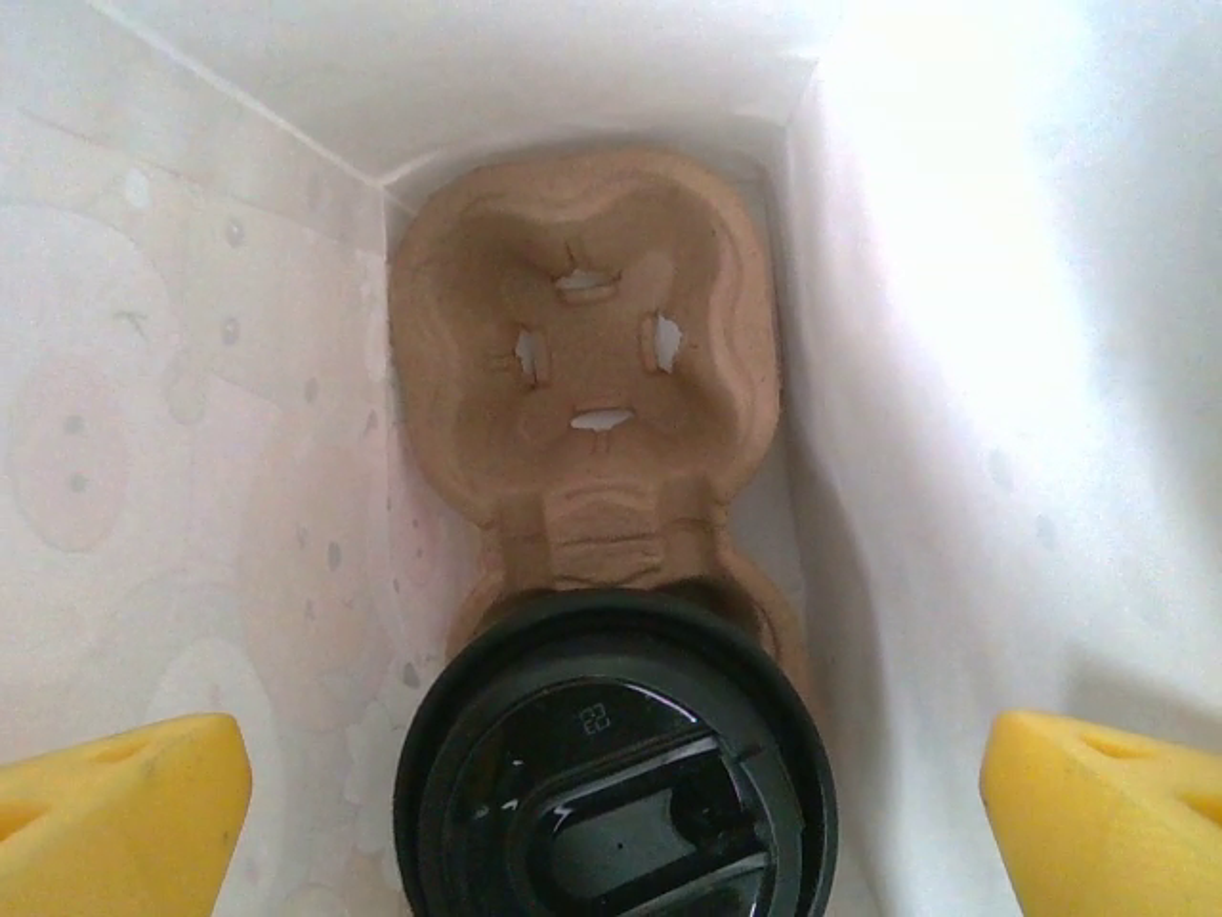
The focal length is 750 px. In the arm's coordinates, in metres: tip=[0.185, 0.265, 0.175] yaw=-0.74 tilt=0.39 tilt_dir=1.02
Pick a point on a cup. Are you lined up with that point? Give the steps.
Cup: pixel (615, 767)
Going straight down, the gripper lands at: (632, 639)
Offset right in the image ≈ -0.002 m
Offset up in the image ≈ -0.021 m
Image right, in the arm's axes = (cos(yaw), sin(yaw)) = (cos(-0.74), sin(-0.74)) = (0.738, -0.674)
Image up, in the arm's axes = (-sin(yaw), cos(yaw)) = (0.674, 0.738)
Move = offset right × image right + offset up × image up = -0.002 × (0.738, -0.674) + (-0.021) × (0.674, 0.738) = (-0.016, -0.014) m
Target = tip + move = (0.185, 0.265) + (-0.016, -0.014) = (0.169, 0.251) m
Length of the move = √((-0.016)² + (-0.014)²) = 0.021 m
Lined up (within 0.02 m)? 0.021 ≥ 0.02, so no
